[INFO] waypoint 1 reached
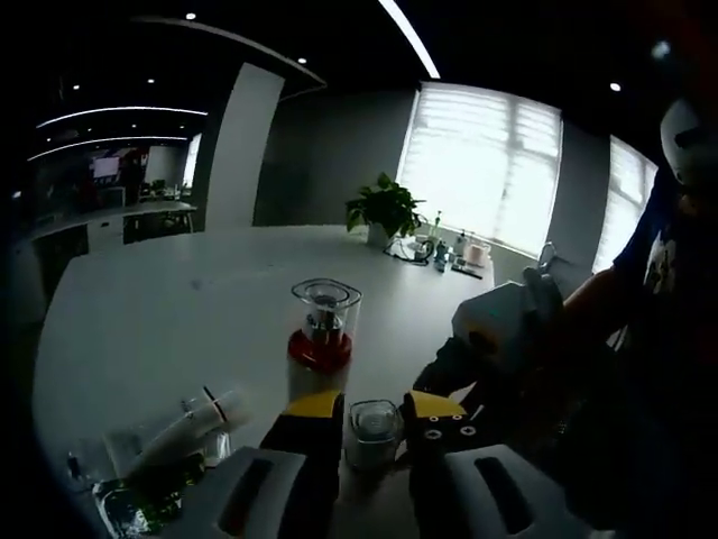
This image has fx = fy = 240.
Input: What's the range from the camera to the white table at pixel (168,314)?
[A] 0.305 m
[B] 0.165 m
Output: [A] 0.305 m
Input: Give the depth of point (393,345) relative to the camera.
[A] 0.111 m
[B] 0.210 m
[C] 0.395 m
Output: [C] 0.395 m
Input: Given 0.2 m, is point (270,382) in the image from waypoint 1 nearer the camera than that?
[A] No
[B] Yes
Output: [A] No
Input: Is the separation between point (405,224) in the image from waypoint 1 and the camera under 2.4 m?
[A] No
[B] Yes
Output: [B] Yes
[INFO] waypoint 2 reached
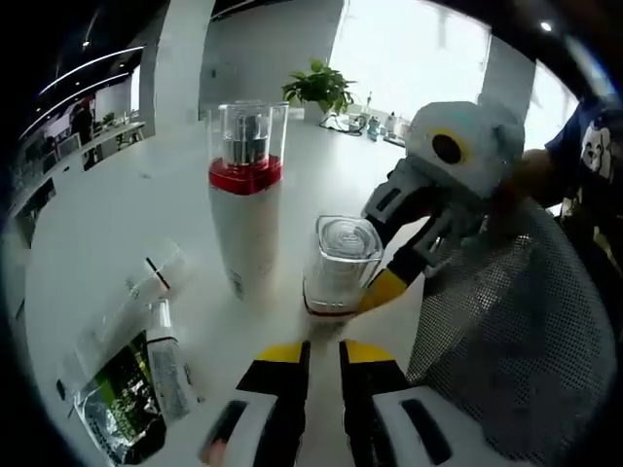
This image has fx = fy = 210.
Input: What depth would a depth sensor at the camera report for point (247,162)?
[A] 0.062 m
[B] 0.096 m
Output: [B] 0.096 m
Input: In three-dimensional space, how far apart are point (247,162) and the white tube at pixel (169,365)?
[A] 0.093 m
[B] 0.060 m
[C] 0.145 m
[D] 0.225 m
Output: [C] 0.145 m
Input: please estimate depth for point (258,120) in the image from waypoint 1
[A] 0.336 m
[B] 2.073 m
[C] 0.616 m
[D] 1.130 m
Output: [B] 2.073 m
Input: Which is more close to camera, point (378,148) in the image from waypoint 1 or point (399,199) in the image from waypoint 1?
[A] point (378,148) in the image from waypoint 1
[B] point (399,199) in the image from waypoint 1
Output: [B] point (399,199) in the image from waypoint 1
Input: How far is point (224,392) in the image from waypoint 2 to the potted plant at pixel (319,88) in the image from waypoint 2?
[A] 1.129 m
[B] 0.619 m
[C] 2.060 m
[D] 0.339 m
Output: [A] 1.129 m
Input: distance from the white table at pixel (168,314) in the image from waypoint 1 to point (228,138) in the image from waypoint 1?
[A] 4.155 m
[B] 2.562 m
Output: [B] 2.562 m
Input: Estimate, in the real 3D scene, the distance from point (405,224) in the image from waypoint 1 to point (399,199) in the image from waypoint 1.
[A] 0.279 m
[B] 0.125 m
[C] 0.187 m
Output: [B] 0.125 m
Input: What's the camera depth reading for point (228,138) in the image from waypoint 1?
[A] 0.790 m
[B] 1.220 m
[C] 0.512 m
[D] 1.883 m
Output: [D] 1.883 m
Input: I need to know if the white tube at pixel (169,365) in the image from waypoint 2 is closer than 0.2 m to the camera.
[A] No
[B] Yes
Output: [B] Yes
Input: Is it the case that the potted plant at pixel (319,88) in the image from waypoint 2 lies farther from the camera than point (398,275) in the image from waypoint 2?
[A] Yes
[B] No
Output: [A] Yes
